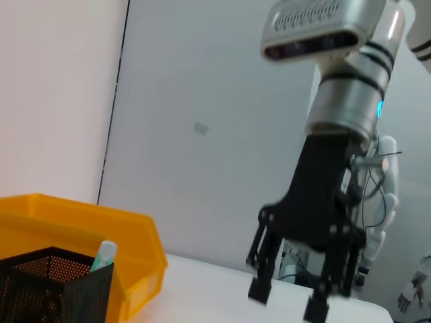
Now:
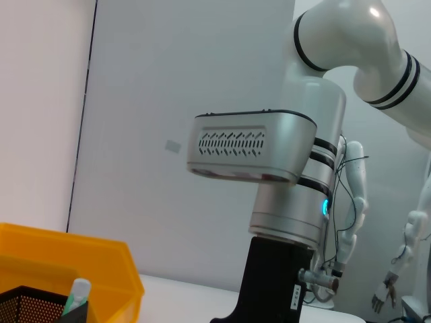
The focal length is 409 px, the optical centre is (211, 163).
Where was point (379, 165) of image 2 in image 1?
[413, 162]
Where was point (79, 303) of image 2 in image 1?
[105, 264]
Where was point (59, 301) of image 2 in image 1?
[87, 262]
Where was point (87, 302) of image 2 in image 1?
[112, 264]
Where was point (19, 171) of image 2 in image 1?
[53, 147]
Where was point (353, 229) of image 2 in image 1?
[382, 225]
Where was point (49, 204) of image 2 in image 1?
[80, 181]
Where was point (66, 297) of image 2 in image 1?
[93, 258]
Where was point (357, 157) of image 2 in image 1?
[390, 152]
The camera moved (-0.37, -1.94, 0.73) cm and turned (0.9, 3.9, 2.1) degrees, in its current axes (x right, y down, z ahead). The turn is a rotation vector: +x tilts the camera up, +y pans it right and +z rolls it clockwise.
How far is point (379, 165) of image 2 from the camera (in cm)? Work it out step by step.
Match in image 1: (413, 162)
Lens distortion: small
Corrected for the turn = (413, 162) rotated by (-0.9, -3.9, -2.1) degrees = (379, 162)
Parallax in y = 162 - 165 = -3 px, too small to triangulate
Depth: about 266.7 cm
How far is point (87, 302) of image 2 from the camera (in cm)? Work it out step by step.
Match in image 1: (112, 264)
Lens distortion: small
Corrected for the turn = (112, 264) rotated by (-0.9, -3.9, -2.1) degrees = (86, 277)
Parallax in y = 277 - 302 = -25 px
Pixels from centre = 277 - 163 = 114 px
Depth = (focal length * move down - pixels from centre * move ahead) / parallax = (409 * (-1.94) - 114 * 0.73) / (-25) = (-793.46 - 83.22) / (-25) = -876.68 / (-25) = 35.1 cm
